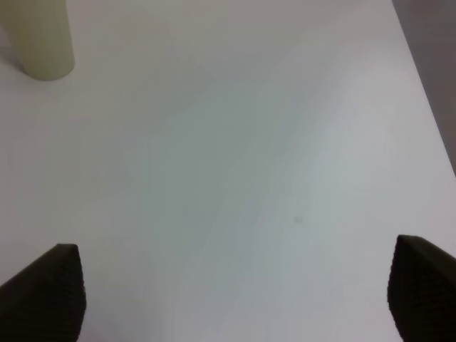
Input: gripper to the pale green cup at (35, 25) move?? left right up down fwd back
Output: Left: 0.179m, up: 0.048m, forward: 0.323m
